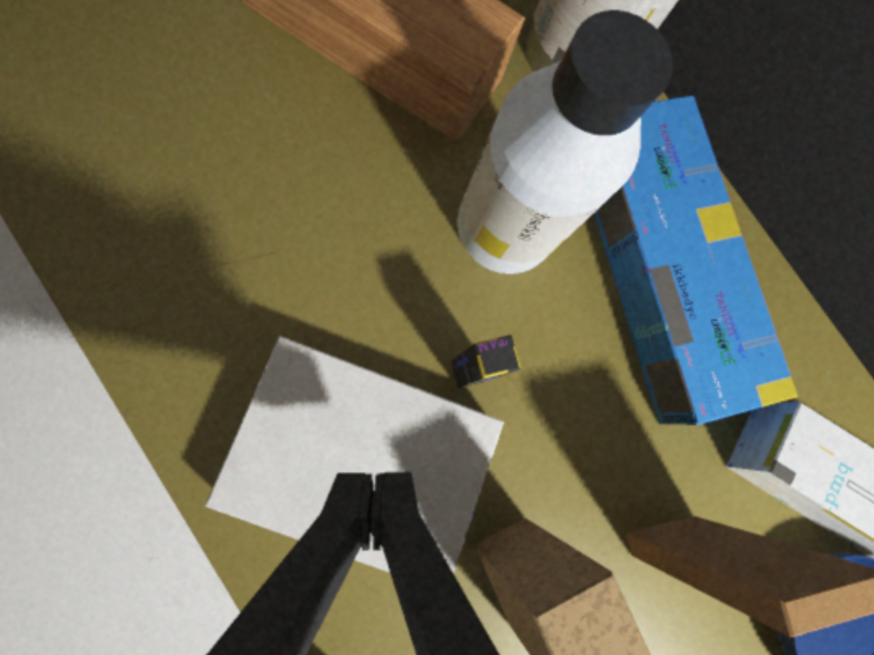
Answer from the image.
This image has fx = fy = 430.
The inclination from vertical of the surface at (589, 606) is 90°.
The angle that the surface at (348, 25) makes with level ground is 90°.
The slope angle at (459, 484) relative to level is 0°.
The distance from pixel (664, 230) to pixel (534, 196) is 4 inches.
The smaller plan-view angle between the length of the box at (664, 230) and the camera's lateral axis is 75°.
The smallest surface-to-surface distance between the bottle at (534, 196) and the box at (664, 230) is 1 inch.
